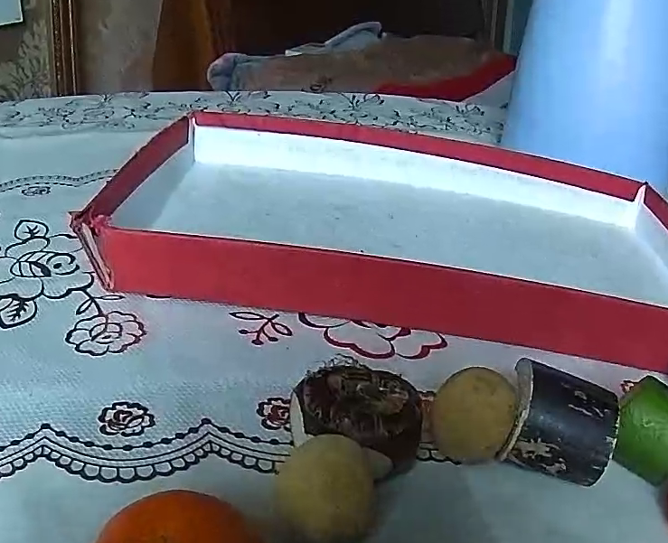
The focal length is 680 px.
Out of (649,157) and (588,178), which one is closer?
(588,178)

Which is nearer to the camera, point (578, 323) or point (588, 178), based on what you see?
point (578, 323)

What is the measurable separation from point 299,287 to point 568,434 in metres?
0.122

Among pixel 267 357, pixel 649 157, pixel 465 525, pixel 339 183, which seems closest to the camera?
pixel 465 525

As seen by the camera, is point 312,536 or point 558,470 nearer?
point 312,536

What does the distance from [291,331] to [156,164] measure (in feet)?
0.499

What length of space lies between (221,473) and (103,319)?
99mm

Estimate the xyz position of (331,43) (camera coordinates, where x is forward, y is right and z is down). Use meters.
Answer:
(1.549, 0.014, -0.541)

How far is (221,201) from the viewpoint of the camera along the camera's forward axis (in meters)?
0.382

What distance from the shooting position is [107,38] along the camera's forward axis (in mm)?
1161

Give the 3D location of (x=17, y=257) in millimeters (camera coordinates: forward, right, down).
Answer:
(303, -151, -11)

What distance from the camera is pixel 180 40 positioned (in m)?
1.224

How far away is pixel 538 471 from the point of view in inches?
8.48

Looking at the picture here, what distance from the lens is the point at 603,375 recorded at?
279 millimetres

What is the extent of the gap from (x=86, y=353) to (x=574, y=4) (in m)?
0.431

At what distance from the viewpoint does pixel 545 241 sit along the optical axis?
0.398 m

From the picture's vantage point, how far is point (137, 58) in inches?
48.89

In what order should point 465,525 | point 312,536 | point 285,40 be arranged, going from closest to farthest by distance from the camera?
1. point 312,536
2. point 465,525
3. point 285,40

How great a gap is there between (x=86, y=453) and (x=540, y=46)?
45.3 cm

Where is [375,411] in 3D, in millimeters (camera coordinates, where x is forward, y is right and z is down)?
(196, 13, 40)

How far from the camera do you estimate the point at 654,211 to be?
0.420m

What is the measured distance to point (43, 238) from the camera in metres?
0.325

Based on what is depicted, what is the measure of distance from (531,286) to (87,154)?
1.072 feet
